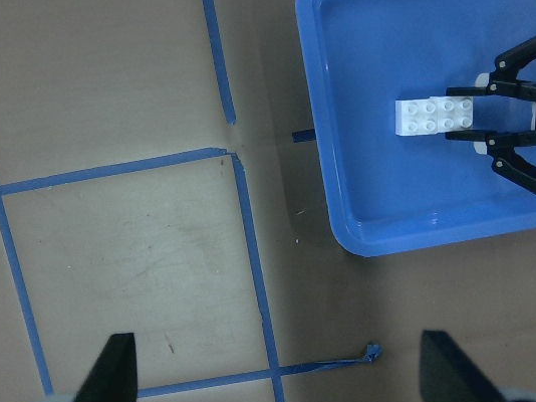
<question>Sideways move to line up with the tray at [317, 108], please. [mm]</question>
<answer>right by 50</answer>
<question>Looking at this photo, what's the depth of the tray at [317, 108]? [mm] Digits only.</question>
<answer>408</answer>
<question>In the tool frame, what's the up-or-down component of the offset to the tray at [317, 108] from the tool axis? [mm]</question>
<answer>up by 83</answer>
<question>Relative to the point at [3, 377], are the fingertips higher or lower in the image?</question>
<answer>higher</answer>
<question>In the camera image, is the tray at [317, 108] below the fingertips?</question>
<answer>no</answer>
